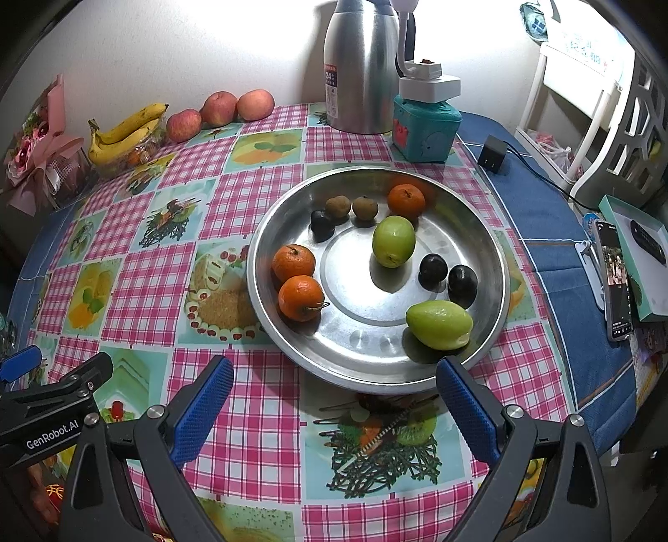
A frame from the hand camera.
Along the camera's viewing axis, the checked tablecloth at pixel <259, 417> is 0.169m out.
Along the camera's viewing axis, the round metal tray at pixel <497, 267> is 0.201m out.
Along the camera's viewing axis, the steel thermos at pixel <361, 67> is 0.266m out.
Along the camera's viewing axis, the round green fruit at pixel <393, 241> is 0.209m out.
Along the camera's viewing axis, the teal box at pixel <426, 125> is 0.261m out.
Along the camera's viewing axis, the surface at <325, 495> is 0.132m out.
